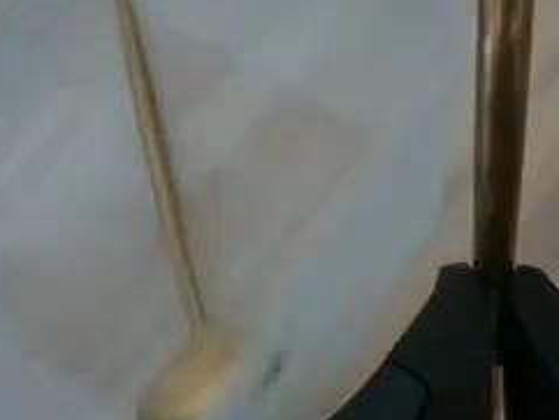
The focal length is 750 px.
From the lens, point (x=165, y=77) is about 10.4 inches away.
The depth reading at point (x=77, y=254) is 9.7 inches.
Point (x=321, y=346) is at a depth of 8.4 inches.
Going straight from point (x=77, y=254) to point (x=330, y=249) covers 3.1 inches.
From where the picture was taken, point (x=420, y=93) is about 9.3 inches away.
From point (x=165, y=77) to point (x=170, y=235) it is 2.3 inches.
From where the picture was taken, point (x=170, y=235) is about 9.4 inches away.
